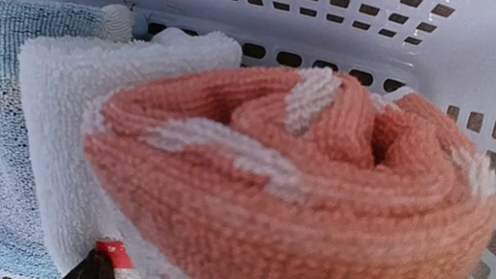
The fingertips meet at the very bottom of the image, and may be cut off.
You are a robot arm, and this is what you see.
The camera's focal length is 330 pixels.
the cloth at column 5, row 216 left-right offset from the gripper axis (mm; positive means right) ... -91
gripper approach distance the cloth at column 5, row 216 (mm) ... 17
